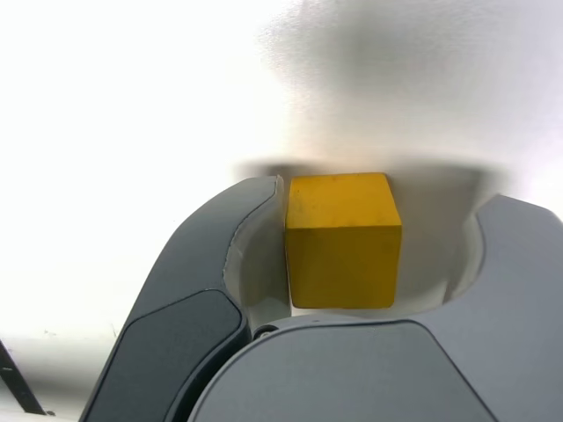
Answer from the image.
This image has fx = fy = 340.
### The yellow cube, length end to end, in mm?
approximately 54 mm

### Measured side to side, is the yellow cube larger than 50 mm?
no

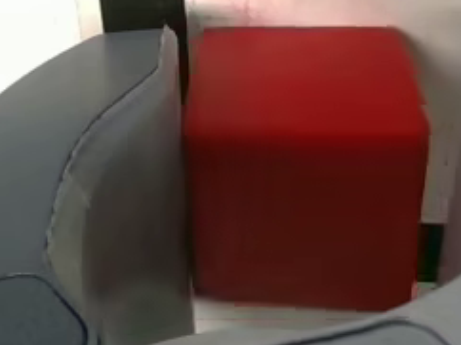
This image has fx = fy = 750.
### The red block, length end to end, in mm?
approximately 54 mm

### Measured side to side, is the red block larger than 60 mm?
no

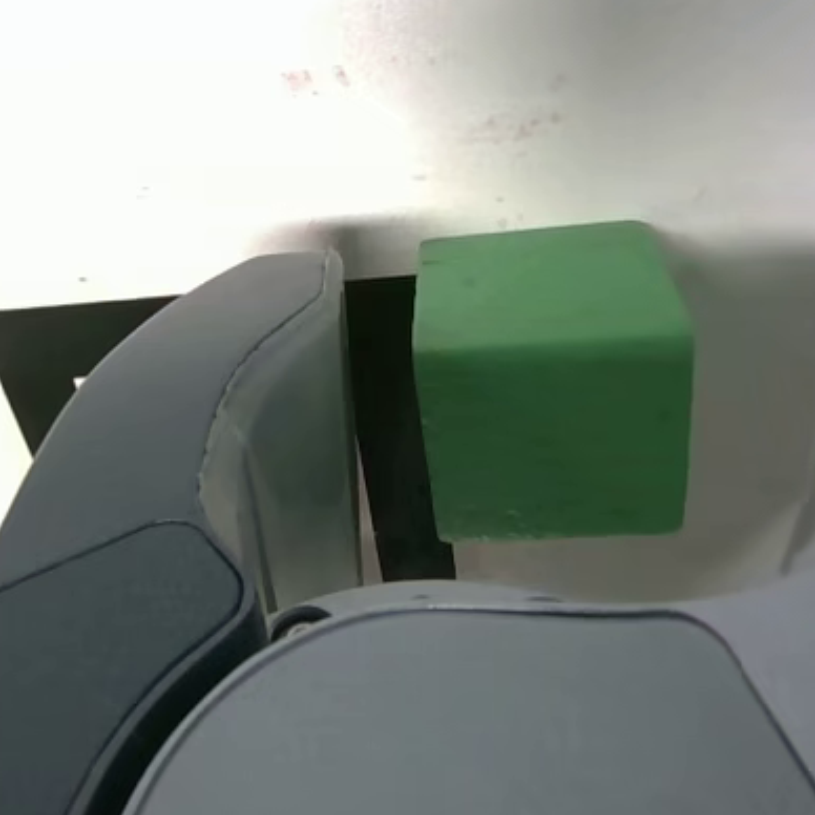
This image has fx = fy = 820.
### Measured side to side, is the green cube larger than 75 mm?
no

